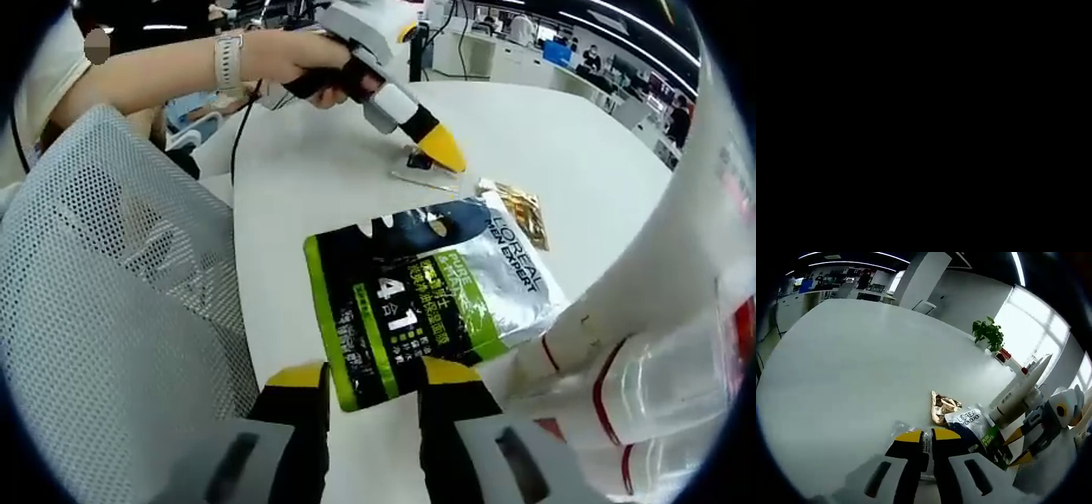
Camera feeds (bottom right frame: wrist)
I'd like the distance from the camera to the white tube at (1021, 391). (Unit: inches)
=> The white tube at (1021, 391) has a depth from the camera of 5.5 inches.
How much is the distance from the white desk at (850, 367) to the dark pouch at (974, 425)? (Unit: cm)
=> A straight line from the white desk at (850, 367) to the dark pouch at (974, 425) would be 22.3 centimetres long.
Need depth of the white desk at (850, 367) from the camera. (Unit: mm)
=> From where the picture was taken, the white desk at (850, 367) is about 145 millimetres away.
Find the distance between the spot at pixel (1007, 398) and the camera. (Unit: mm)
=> The camera sees the spot at pixel (1007, 398) at a depth of 164 millimetres.
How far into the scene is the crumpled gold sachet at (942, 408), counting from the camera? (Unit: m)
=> The crumpled gold sachet at (942, 408) lies at roughly 0.165 metres from the camera.
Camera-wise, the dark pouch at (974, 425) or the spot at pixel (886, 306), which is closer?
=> Of the dark pouch at (974, 425) and the spot at pixel (886, 306), nearest the camera position is the dark pouch at (974, 425).
